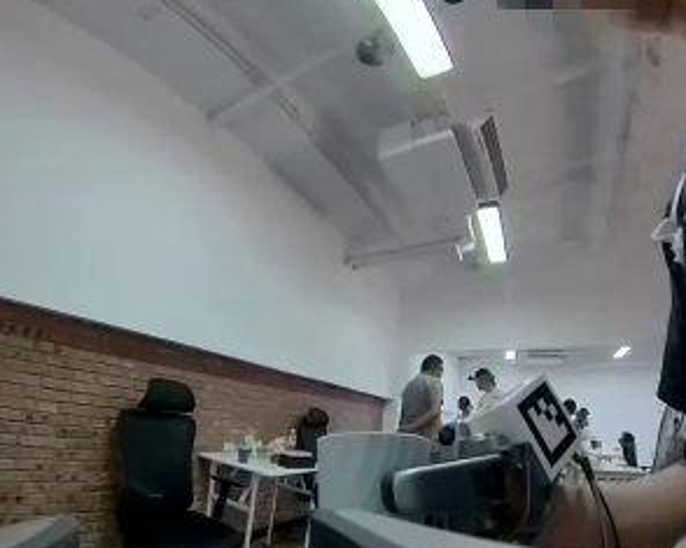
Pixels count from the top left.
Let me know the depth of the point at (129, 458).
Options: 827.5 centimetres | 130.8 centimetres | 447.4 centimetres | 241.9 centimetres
130.8 centimetres
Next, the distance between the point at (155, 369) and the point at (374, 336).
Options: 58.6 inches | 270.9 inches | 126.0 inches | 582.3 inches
126.0 inches
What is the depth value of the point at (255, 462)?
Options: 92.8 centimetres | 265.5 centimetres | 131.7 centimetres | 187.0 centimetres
187.0 centimetres
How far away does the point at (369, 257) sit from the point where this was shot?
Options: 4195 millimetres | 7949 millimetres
4195 millimetres
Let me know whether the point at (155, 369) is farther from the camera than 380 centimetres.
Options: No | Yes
No
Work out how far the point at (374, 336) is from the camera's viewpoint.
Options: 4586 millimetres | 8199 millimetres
4586 millimetres
